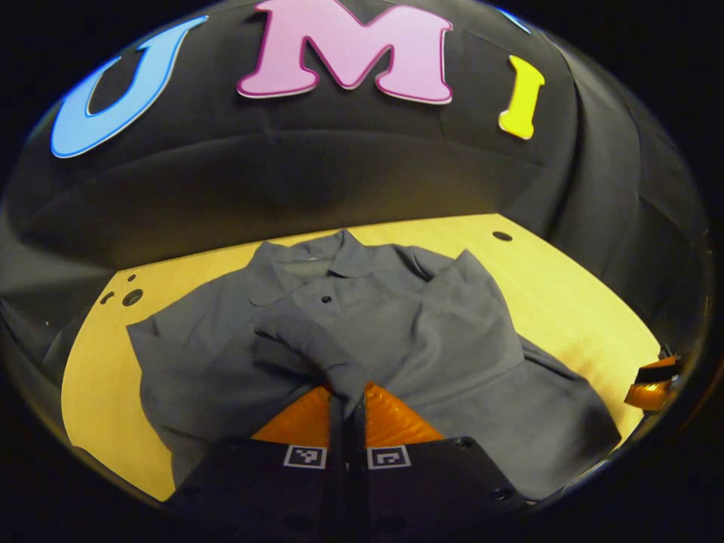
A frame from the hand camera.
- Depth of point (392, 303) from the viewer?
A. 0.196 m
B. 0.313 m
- B
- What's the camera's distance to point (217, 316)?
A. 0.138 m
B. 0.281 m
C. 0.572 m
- B
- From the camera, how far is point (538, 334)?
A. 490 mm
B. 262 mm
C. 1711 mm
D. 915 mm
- B
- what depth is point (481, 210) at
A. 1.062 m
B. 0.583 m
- B
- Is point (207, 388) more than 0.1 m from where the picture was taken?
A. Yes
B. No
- A
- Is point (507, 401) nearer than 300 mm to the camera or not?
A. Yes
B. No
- A
